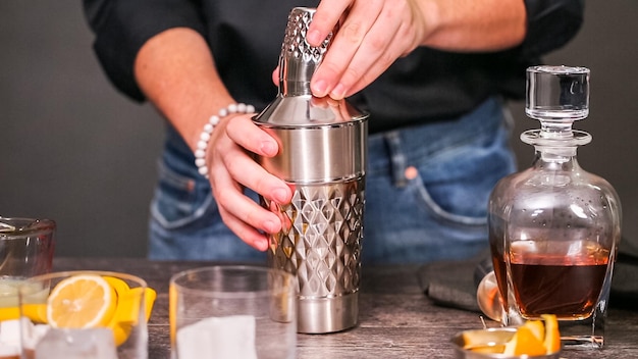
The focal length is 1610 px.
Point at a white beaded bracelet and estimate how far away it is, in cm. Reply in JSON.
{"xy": [210, 130], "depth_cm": 134.4}
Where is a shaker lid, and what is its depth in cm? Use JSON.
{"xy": [299, 82], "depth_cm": 118.9}
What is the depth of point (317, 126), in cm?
116.7
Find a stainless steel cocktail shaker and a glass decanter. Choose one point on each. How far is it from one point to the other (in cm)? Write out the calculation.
Stainless steel cocktail shaker: pixel (318, 185), depth ≈ 117.8 cm
Glass decanter: pixel (555, 217), depth ≈ 115.7 cm
Offset in the image plane ≈ 17.2 cm
Depth offset = 117.8 - 115.7 = 2.1 cm
Distance = sqrt(offset in the image plane^2 + depth offset^2) = sqrt(17.2^2 + 2.1^2) = 17.3 cm
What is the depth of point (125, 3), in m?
1.564
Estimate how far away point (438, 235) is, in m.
1.608
